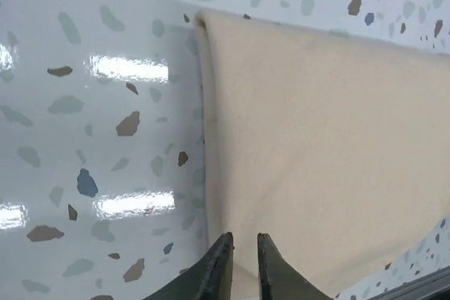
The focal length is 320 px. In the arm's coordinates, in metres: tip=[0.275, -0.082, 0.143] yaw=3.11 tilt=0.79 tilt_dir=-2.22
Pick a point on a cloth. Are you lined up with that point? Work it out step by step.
Cloth: pixel (340, 139)
Going straight down, the gripper lands at: (169, 183)
Gap right in the picture ~ 0.124 m
Gap up in the picture ~ 0.036 m
Picture right, in the arm's axes = (cos(yaw), sin(yaw)) = (cos(3.11), sin(3.11)) = (-1.000, 0.032)
Picture up, in the arm's axes = (-sin(yaw), cos(yaw)) = (-0.032, -1.000)
Move = gap right * picture right + gap up * picture up = 0.124 * (-1.000, 0.032) + 0.036 * (-0.032, -1.000) = (-0.125, -0.032) m
Target = tip + move = (0.275, -0.082) + (-0.125, -0.032) = (0.150, -0.114) m
Distance to move = sqrt((-0.125)**2 + (-0.032)**2) = 0.129 m
Lined up (within 0.02 m)? 0.129 >= 0.02, so no
